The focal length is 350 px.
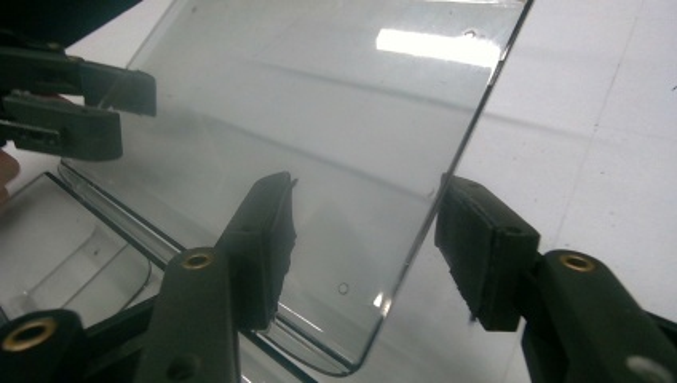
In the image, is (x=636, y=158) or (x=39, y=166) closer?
(x=636, y=158)

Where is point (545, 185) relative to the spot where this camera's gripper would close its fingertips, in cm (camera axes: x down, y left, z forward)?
(-0.9, -8.4, 4.2)

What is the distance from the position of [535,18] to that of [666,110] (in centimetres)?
10.8

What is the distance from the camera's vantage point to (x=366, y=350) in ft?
0.381

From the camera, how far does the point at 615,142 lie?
16.0 cm

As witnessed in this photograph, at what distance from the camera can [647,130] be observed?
0.161 m

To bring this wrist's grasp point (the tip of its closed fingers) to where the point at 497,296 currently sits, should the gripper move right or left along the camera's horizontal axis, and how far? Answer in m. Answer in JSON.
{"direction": "right", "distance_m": 0.024}

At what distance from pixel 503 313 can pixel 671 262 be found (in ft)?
0.331

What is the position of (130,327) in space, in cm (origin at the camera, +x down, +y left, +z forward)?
(2.4, 3.6, 5.9)

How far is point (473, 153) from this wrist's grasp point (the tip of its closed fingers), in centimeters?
8.9

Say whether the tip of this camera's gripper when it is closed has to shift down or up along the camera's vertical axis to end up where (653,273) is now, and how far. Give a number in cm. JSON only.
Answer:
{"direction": "down", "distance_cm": 2.3}

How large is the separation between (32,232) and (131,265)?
0.087 m

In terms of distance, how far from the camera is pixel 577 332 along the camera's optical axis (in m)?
0.053

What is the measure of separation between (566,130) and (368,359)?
14.5cm

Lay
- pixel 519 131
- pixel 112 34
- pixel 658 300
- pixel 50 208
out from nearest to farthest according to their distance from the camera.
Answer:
pixel 658 300, pixel 519 131, pixel 50 208, pixel 112 34

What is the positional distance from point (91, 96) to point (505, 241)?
0.727 ft

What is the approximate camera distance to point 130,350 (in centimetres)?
5.7

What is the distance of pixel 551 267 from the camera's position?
0.216ft

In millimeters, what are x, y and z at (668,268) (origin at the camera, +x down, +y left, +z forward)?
(28, -118, 123)

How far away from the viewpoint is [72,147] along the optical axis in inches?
5.93

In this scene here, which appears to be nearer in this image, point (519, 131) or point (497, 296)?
point (497, 296)

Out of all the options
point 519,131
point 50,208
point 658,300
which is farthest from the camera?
point 50,208

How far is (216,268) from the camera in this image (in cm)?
6.6

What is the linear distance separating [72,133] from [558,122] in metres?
0.227

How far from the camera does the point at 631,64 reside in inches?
7.46

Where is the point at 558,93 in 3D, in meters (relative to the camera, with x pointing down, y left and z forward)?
(-0.053, -0.120, 0.188)

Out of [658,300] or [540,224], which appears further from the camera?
[540,224]
